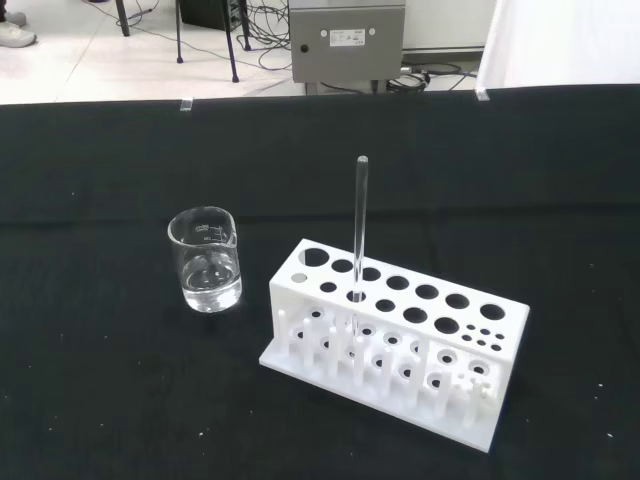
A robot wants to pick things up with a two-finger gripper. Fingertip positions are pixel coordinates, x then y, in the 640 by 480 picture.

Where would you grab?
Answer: [[349, 209], [379, 177]]

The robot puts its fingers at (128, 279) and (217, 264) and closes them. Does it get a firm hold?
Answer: No

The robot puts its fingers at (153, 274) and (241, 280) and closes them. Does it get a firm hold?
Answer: No

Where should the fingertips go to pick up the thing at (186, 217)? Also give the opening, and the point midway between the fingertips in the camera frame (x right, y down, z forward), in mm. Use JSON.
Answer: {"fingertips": [[162, 254], [246, 239]], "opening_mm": 88, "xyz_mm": [-124, 6, 642]}

